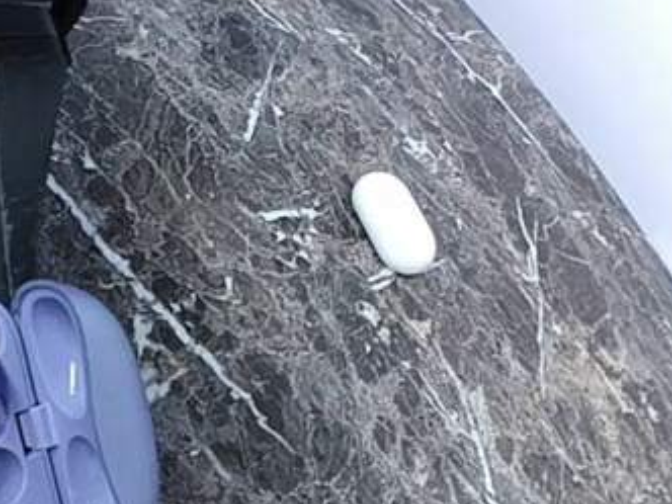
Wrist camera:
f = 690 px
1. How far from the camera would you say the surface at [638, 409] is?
The surface at [638, 409] sits about 47 cm away.
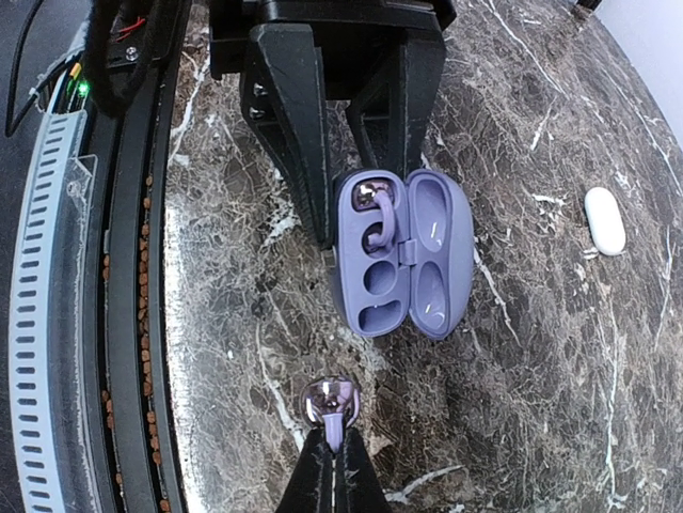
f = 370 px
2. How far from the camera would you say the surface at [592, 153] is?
The surface at [592, 153] sits about 32 cm away.
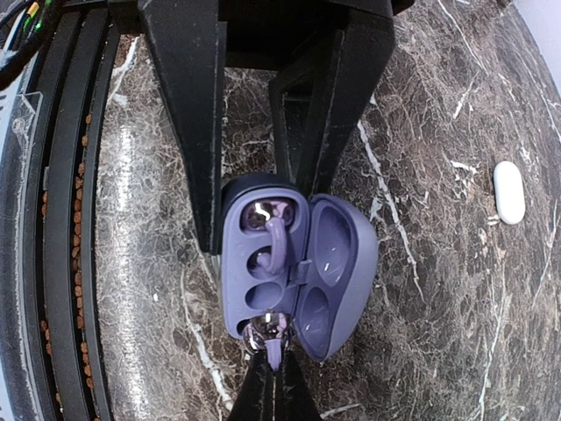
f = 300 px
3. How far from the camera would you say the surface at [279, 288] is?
The surface at [279, 288] sits about 10 cm away.
